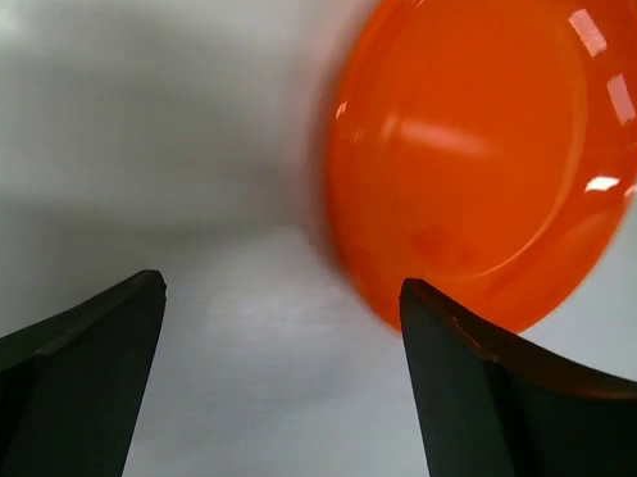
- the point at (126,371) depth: 12.1 centimeters
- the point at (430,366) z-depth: 11.6 centimeters
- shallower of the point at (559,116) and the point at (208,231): the point at (208,231)
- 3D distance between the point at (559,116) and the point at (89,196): 18.0 centimeters
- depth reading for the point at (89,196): 13.5 centimeters
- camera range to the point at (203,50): 13.7 centimeters
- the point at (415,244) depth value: 19.1 centimeters
